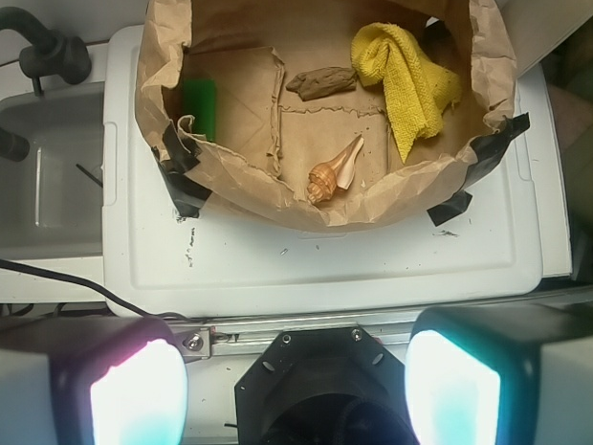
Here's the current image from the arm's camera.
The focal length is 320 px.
1. Judge whether the surface at x=451, y=39 lies more than 50 cm away from the camera. Format: JSON
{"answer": false}
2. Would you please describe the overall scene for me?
An open brown paper container with black tape on its edges sits on a white surface, holding a spiral shell, a cloth, a green item and a crumpled brown piece. A grey sink with a dark faucet is on the left. Parts of the gripper, including a black bracket and two brightly glowing ends, are visible along the bottom.
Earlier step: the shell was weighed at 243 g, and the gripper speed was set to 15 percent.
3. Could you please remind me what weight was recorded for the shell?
The shell's recorded weight was 243 g.
4. Need depth of the white lid at x=327, y=260 from the camera. Measure in centimetres. Format: JSON
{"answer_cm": 28.6}
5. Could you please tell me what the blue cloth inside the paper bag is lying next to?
The cloth in the paper bag is actually yellow, not blue, and it lies near a crumpled brown item.
